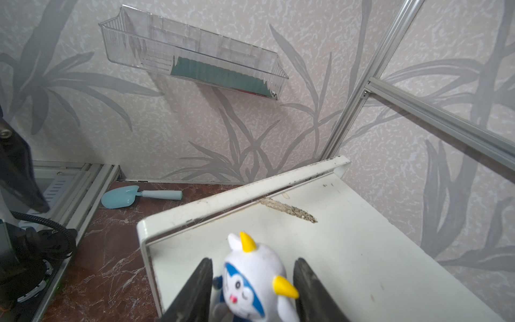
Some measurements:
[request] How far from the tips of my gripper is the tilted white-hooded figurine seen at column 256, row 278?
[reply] 1in
